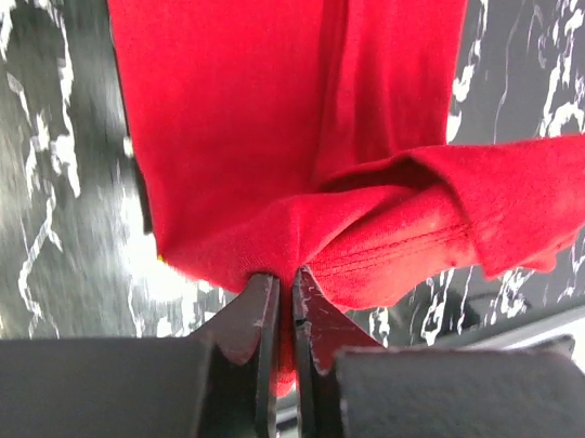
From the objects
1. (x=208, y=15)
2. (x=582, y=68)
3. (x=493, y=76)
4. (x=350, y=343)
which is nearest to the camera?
(x=350, y=343)

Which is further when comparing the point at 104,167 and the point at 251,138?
the point at 251,138

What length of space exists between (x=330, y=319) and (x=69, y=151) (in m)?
0.180

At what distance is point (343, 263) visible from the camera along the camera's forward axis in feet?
0.491

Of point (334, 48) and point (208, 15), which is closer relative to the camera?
point (208, 15)

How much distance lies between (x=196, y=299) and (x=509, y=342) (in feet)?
1.186

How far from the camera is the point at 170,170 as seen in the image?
0.231 metres

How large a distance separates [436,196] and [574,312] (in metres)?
0.463

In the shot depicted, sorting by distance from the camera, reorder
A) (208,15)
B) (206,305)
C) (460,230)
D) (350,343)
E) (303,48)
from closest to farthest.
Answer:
(350,343), (460,230), (208,15), (303,48), (206,305)

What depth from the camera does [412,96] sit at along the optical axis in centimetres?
28.7

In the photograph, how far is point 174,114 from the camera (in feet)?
0.734

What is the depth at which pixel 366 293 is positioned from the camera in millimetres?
159

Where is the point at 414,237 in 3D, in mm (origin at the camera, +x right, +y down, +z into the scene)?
(45, 7, 157)

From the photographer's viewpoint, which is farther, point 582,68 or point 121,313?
point 582,68

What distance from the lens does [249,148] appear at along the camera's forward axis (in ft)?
0.807

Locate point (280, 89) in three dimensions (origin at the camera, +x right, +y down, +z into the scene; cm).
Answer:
(-0.7, -7.5, 24.4)

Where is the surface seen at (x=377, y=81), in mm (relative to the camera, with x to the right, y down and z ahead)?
(53, -86, 264)

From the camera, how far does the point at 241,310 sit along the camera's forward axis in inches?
3.82

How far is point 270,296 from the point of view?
10.8 centimetres

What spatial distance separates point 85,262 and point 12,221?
0.041 metres

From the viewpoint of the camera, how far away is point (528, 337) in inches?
18.60

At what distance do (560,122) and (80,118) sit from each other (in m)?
0.392

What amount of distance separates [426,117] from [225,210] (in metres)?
0.159
